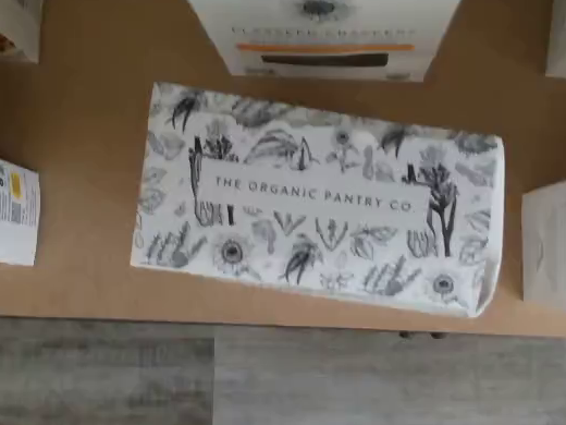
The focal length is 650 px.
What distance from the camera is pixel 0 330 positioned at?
1.586ft

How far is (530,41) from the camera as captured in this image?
15.95 inches

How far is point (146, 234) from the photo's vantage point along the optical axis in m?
0.223

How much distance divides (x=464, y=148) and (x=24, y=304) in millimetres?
306

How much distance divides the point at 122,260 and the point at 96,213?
0.034 m

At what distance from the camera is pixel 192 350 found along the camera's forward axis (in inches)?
18.63

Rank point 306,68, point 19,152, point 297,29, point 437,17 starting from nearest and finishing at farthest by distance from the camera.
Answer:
point 437,17, point 297,29, point 306,68, point 19,152

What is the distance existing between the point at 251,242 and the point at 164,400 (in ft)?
0.956

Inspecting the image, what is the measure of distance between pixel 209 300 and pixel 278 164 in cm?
20.3

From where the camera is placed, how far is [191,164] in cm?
22.2

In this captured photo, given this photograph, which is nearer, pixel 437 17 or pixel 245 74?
pixel 437 17

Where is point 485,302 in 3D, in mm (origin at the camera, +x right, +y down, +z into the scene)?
(67, 30, 217)

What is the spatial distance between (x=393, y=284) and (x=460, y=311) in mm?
26

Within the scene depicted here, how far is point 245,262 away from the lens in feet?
0.719

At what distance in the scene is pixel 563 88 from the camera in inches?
15.77

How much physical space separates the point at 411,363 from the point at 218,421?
145 millimetres

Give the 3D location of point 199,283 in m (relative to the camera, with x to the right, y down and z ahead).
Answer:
(-0.052, 0.044, 0.404)

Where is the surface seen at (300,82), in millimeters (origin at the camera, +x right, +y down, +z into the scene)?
(11, -80, 411)

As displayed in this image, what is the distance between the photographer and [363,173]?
213 mm

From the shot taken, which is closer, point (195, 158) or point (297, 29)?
point (195, 158)

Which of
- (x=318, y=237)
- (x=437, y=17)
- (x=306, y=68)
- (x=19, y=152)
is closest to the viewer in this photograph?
(x=318, y=237)

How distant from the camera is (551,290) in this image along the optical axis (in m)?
0.343

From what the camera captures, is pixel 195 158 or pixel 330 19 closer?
pixel 195 158
